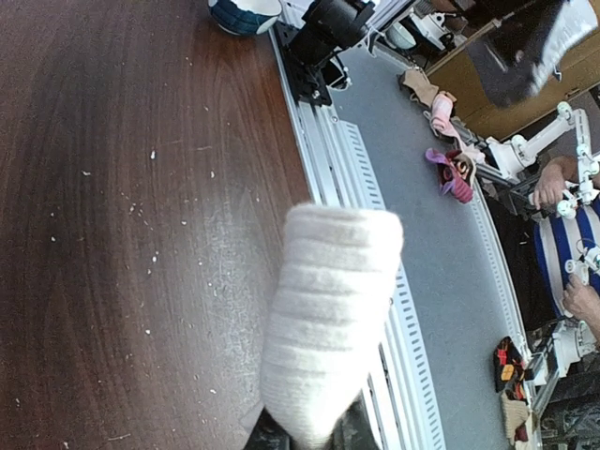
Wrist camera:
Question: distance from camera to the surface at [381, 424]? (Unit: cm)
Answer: 31.3 centimetres.

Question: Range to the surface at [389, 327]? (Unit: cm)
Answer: 36.9 centimetres.

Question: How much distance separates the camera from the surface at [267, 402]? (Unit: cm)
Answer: 7.2 centimetres.

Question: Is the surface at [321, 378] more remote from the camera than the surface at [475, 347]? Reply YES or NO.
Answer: NO.

